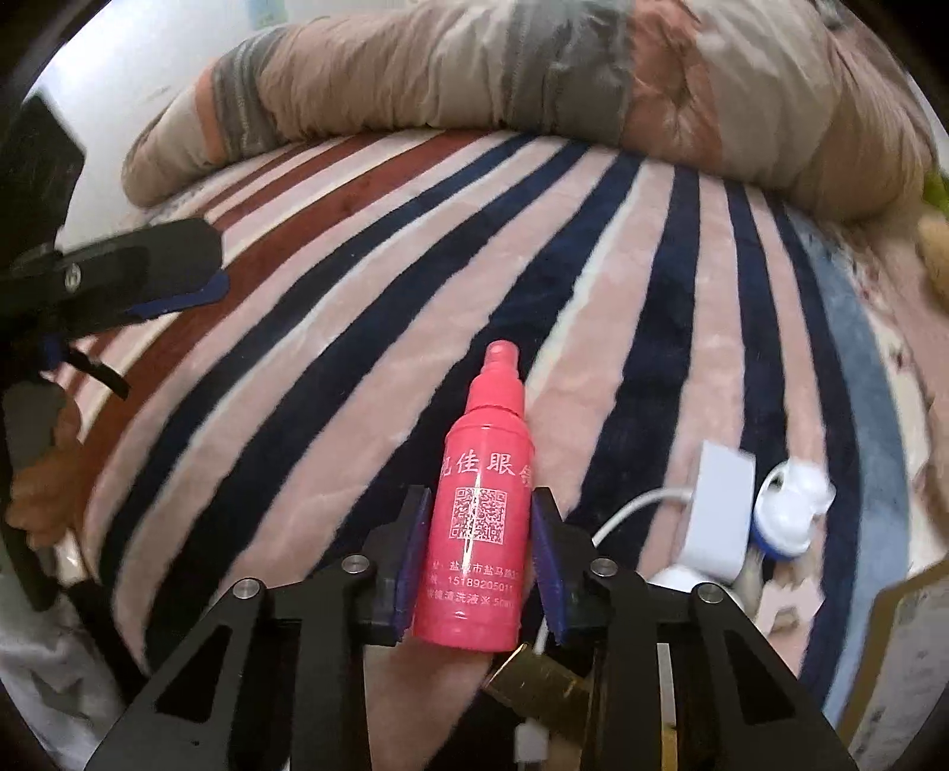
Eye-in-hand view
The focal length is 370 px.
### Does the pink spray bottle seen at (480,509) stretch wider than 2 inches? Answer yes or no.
no

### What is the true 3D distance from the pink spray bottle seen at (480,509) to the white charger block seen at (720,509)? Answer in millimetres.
approximately 90 millimetres

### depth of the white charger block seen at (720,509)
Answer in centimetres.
approximately 10.8 centimetres

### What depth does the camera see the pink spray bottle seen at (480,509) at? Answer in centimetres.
approximately 10.0 centimetres

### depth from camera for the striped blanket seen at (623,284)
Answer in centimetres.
approximately 19.5 centimetres

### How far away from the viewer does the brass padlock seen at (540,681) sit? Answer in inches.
approximately 3.2 inches

